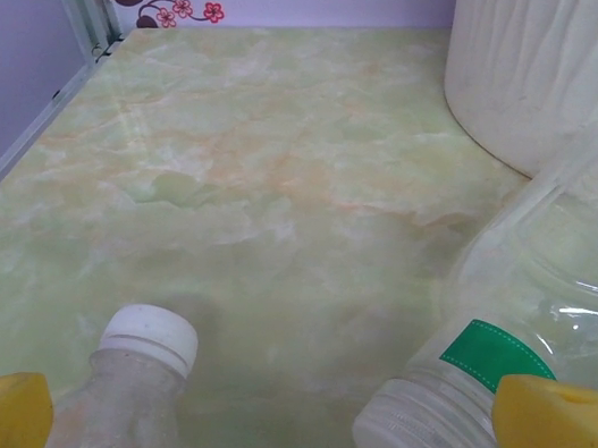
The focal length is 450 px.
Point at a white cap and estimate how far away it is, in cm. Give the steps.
Location: (153, 331)
Endpoints: (109, 322), (197, 350)
Size in the image = sqrt((197 - 109)^2 + (350 - 322)^2) = 92 px
Real size ≈ 3.1 cm
Distance = focal length * real size / size in the image = 450 * 3.1 / 92 = 15.2 cm
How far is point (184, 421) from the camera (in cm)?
16.6
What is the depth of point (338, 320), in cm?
19.0
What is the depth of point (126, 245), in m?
0.229
